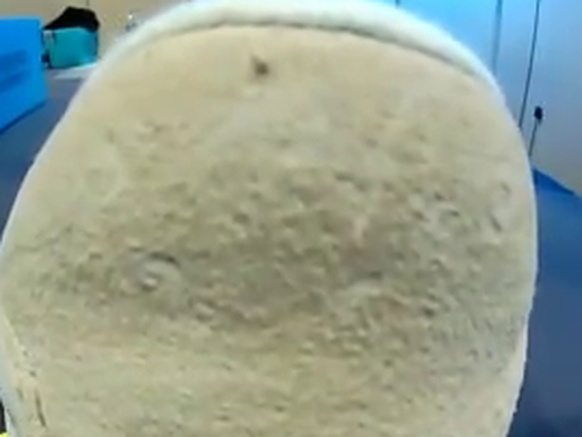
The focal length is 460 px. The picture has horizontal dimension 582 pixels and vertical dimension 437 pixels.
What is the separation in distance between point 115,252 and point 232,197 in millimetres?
14

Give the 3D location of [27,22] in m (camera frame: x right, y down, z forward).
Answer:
(-0.357, -0.284, 0.521)

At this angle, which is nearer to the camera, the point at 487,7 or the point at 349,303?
the point at 349,303

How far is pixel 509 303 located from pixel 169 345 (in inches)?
1.66

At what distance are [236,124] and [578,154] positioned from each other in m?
2.902

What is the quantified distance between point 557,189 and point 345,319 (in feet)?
1.597

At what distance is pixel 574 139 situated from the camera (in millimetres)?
2303

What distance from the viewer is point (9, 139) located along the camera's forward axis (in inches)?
17.09

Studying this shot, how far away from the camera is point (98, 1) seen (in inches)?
81.74

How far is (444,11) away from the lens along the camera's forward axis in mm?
1999

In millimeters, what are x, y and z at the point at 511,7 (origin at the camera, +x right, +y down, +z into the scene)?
(1196, -1120, 2047)

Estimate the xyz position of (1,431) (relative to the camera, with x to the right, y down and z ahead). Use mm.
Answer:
(-95, 70, 117)

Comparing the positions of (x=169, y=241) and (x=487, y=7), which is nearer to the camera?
(x=169, y=241)

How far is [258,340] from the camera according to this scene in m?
0.047

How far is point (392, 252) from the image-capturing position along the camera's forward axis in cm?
4.9

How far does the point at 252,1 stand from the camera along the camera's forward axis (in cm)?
5.0

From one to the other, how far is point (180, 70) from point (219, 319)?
27 millimetres

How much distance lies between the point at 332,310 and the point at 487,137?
2.8 cm

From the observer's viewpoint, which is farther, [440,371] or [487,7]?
[487,7]

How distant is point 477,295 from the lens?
52 millimetres

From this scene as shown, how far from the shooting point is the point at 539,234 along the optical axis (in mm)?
319
